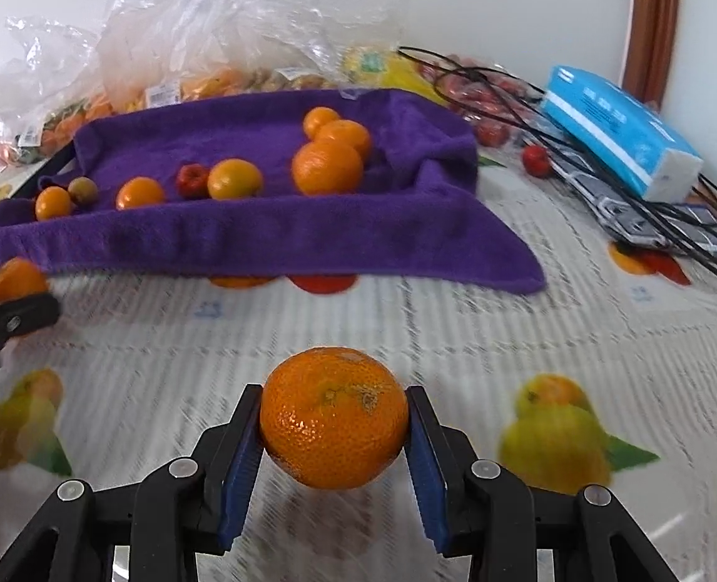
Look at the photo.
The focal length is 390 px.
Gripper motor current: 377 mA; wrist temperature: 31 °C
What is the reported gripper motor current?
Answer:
The reported gripper motor current is 377 mA.
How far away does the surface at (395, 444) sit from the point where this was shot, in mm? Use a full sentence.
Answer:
The surface at (395, 444) lies at roughly 94 mm from the camera.
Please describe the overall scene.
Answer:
A gripper with dark jaws is holding an orange citrus fruit above a table covered with a patterned cloth. Behind it, several fruits rest on a purple cloth, with clear plastic bags of produce further back. A blue and white package and some black cables lie to the right.
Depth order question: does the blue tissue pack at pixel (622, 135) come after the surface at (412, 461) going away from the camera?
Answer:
Yes.
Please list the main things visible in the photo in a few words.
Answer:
Gripper, fruits, purple cloth, plastic bags, cables, blue package, tablecloth
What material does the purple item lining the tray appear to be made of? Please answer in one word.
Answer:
Fabric
